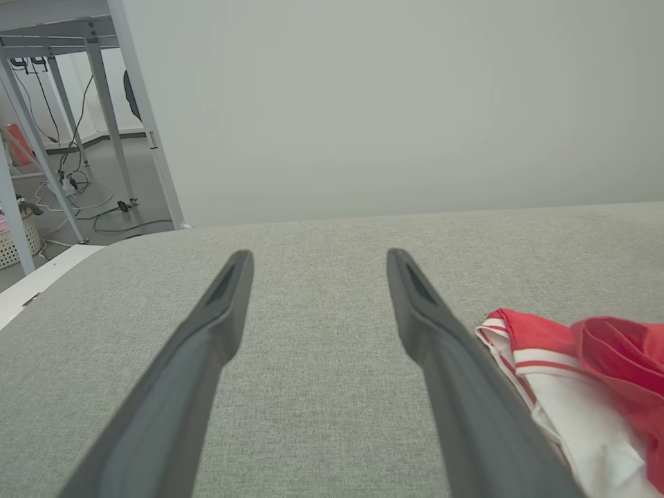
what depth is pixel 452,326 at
roughly 3.0 inches
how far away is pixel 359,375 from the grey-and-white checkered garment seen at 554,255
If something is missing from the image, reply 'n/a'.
n/a
